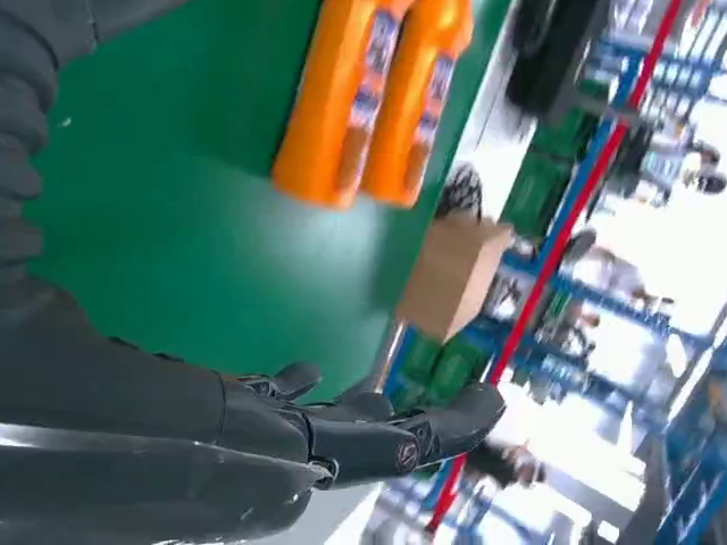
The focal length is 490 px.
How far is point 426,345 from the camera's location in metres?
2.654

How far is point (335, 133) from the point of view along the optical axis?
434 mm

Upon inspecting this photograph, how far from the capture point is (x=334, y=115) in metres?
0.427

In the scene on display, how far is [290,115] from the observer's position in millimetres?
468

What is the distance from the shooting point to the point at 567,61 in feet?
2.881

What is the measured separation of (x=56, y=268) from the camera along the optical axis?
0.342 meters

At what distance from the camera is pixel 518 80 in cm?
92.4

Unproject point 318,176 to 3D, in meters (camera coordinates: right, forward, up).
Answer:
(-0.040, 0.443, 0.086)

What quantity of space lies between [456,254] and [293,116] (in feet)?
1.636

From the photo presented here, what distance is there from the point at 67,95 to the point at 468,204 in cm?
72.6

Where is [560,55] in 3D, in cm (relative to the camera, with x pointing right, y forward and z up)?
(35.8, 87.7, 39.5)

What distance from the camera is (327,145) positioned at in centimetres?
43.5

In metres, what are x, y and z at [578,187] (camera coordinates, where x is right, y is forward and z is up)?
(0.948, 2.130, 0.373)

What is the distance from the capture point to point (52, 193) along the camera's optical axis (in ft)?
1.039

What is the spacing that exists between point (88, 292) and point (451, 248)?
2.039 feet
